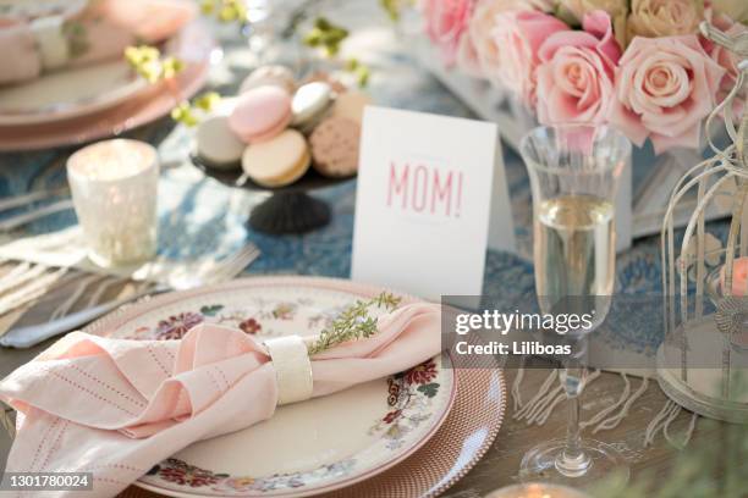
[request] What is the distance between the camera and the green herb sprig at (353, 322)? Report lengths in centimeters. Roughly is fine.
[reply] ~108 centimetres
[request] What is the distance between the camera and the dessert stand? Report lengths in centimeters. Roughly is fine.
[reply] ~136 centimetres
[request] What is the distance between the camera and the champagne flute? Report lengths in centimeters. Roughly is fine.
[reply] ~100 centimetres
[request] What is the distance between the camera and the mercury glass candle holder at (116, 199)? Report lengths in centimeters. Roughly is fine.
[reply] ~127 centimetres
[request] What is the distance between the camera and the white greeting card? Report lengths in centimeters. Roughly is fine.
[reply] ~122 centimetres
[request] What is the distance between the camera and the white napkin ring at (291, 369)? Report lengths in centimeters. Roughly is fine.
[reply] ~106 centimetres
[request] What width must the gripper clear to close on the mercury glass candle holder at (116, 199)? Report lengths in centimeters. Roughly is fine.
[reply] ~6 centimetres
